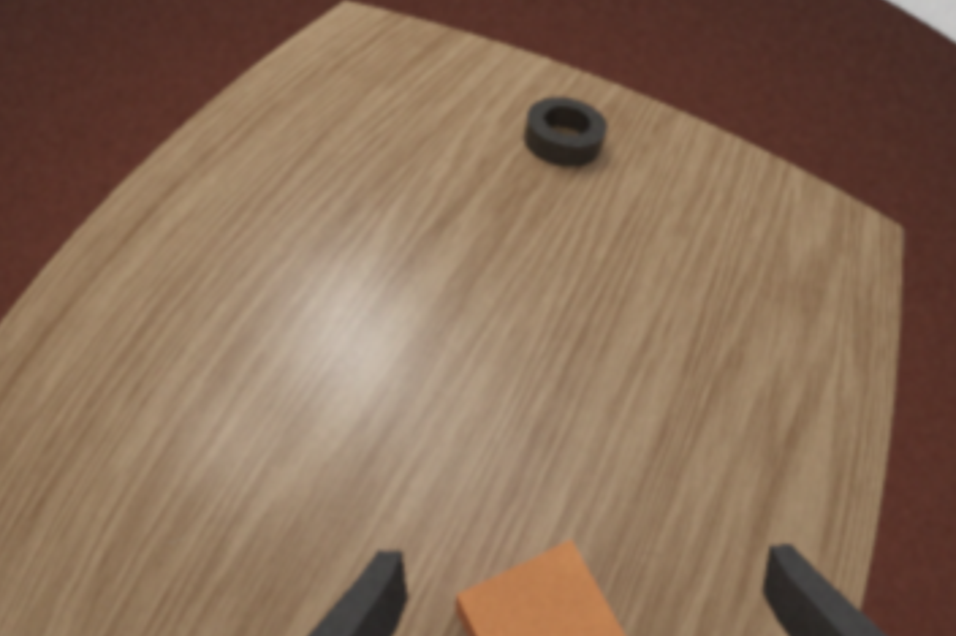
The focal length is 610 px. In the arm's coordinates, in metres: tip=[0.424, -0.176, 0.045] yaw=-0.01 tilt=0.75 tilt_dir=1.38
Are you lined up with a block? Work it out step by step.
Block: at (541, 626)
Going straight down, the gripper lands at: (561, 597)
Error right in the picture ≈ -0.007 m
Error up in the picture ≈ -0.011 m
Picture right, in the arm's axes = (cos(yaw), sin(yaw)) = (cos(-0.01), sin(-0.01)) = (1.000, -0.010)
Picture up, in the arm's axes = (-sin(yaw), cos(yaw)) = (0.010, 1.000)
Move = error right * picture right + error up * picture up = -0.007 * (1.000, -0.010) + (-0.011) * (0.010, 1.000) = (-0.007, -0.011) m
Goal = tip + move = (0.424, -0.176) + (-0.007, -0.011) = (0.417, -0.187) m
Distance to move = sqrt((-0.007)^2 + (-0.011)^2) = 0.013 m
Lined up (within 0.02 m)? 0.013 < 0.02, so yes
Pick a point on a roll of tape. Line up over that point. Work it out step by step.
Roll of tape: at (566, 118)
Going straight down, the gripper lands at: (561, 597)
Error right in the picture ≈ 0.013 m
Error up in the picture ≈ 0.316 m
Picture right, in the arm's axes = (cos(yaw), sin(yaw)) = (cos(-0.01), sin(-0.01)) = (1.000, -0.010)
Picture up, in the arm's axes = (-sin(yaw), cos(yaw)) = (0.010, 1.000)
Move = error right * picture right + error up * picture up = 0.013 * (1.000, -0.010) + 0.316 * (0.010, 1.000) = (0.016, 0.316) m
Goal = tip + move = (0.424, -0.176) + (0.016, 0.316) = (0.440, 0.140) m
Distance to move = sqrt(0.016^2 + 0.316^2) = 0.316 m
Already lined up (within 0.02 m)? 0.316 >= 0.02, so no
